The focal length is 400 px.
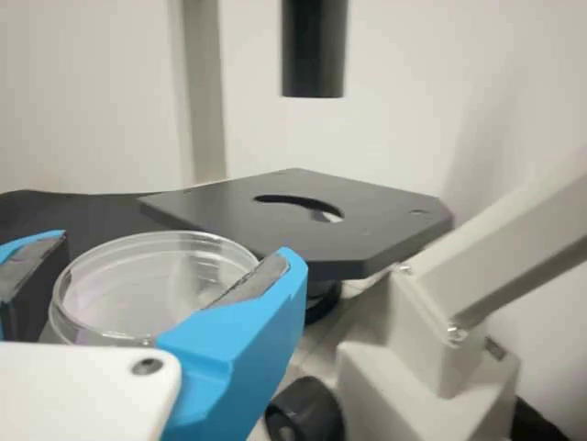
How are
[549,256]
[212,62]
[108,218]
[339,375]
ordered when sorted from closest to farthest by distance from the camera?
[549,256] < [339,375] < [212,62] < [108,218]

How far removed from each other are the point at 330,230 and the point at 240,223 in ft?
0.19

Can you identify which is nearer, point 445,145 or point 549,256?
point 549,256

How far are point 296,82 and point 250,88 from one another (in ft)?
1.17

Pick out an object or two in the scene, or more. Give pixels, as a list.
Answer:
- petri dish (148, 277)

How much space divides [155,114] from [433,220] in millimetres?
901

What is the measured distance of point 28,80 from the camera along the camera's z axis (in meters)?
0.93

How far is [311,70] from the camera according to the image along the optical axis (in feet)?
0.83

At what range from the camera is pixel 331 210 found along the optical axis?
0.30m

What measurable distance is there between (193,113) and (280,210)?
0.456 ft

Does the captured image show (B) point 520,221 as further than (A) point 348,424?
No

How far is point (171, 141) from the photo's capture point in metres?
1.03

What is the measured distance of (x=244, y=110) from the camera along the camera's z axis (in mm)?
610

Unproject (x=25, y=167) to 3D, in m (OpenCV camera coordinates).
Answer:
(-0.659, -0.127, 0.991)

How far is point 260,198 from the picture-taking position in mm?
320

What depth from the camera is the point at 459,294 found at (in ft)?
0.62

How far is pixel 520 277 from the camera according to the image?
172 millimetres

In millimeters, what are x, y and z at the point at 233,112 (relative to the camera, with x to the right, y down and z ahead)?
(-95, -168, 627)
